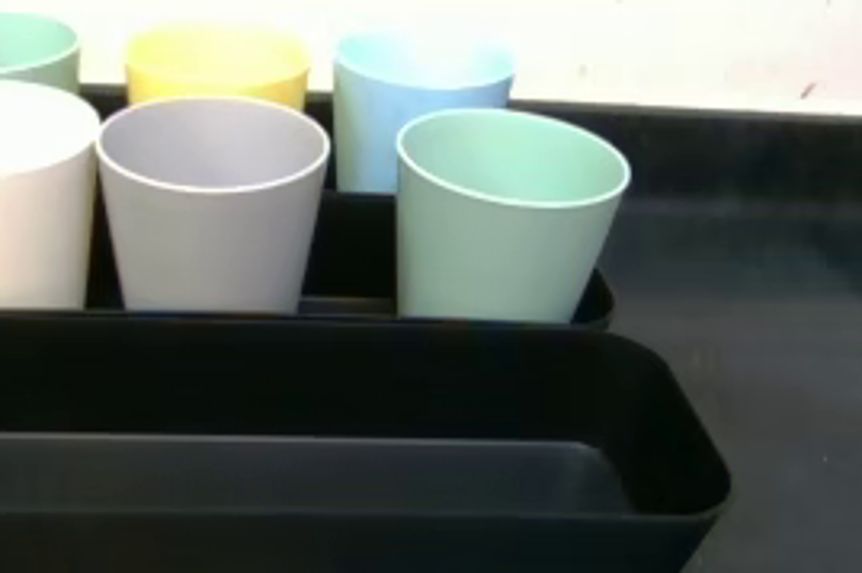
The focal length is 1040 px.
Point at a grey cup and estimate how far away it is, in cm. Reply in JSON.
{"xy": [209, 158], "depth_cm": 36.8}
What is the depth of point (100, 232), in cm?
36.5
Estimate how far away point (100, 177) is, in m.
0.333
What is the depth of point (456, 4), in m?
0.464
